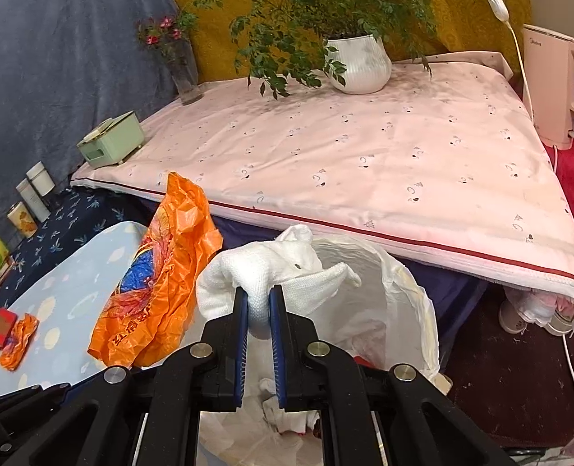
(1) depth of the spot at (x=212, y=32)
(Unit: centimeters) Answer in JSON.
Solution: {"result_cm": 87}
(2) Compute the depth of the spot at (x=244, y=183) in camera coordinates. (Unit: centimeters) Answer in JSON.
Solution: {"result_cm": 40}
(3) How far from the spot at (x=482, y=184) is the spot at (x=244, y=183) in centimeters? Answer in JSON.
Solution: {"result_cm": 33}
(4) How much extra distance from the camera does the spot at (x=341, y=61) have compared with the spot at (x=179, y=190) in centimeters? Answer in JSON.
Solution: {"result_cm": 34}
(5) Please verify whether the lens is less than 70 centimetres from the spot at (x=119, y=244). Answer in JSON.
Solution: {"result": true}
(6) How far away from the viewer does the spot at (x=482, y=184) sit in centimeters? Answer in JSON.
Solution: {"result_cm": 28}
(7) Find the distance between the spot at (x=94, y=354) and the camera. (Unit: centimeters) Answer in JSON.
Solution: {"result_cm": 14}
